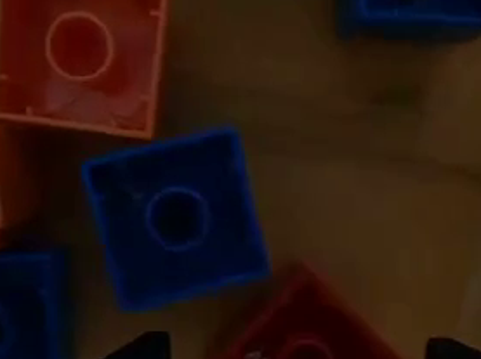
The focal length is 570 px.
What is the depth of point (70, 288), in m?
0.133
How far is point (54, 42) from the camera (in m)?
0.105
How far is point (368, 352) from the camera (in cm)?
12.3
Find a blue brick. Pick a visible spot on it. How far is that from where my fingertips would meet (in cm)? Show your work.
Where the fingertips would meet: at (304, 353), depth ≈ 10.9 cm
Blue brick: at (169, 195), depth ≈ 11.1 cm
Forward = object depth − fingertip depth = 11.1 − 10.9 = 0.2 cm
Right of the fingertips ≈ -2.6 cm
Down from the fingertips ≈ -3.1 cm
Straight-line distance = √(forward² + right² + down²) = √(0.2² + (-2.6)² + (-3.1)²) = 4.1 cm
